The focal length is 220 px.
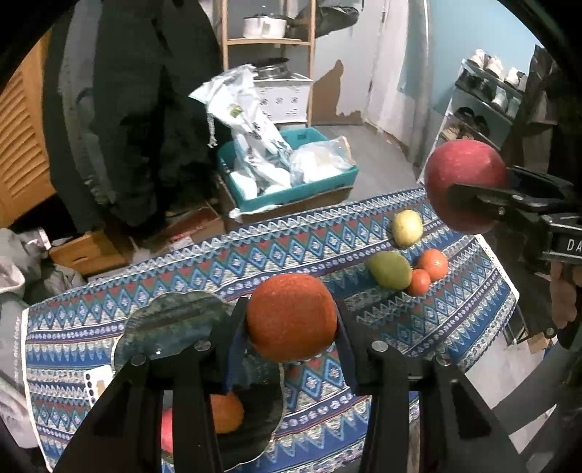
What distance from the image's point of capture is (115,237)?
63.1 centimetres

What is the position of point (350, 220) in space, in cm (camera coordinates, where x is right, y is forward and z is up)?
(12.1, 43.2, 4.9)

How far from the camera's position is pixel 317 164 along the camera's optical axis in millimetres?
588

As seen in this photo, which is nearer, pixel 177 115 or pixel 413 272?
pixel 413 272

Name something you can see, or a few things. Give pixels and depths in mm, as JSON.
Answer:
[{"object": "yellow fruit", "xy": [407, 227], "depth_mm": 391}, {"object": "plate", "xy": [174, 319], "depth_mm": 279}, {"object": "green fruit", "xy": [389, 269], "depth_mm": 334}]

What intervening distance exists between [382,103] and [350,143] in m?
0.55

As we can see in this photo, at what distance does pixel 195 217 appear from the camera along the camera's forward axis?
2.442 ft

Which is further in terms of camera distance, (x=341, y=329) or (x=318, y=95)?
(x=318, y=95)

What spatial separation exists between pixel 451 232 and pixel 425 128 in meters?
1.19

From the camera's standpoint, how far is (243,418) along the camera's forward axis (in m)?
0.20

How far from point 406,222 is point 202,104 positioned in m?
0.51

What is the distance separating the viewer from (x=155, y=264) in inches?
13.31

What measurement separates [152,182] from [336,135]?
1.45 m

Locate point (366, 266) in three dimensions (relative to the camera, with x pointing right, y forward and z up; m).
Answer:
(0.142, 0.394, -0.038)

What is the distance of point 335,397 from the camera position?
0.777 feet

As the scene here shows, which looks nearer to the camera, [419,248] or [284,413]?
[284,413]

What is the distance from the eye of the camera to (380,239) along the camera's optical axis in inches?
17.03

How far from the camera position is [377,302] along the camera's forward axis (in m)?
0.35
